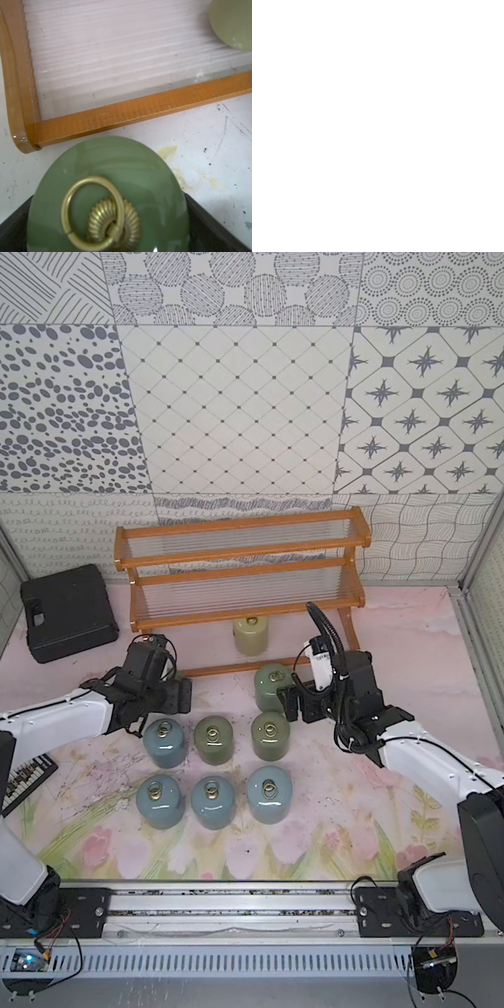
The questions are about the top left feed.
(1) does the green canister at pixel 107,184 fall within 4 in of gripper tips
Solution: yep
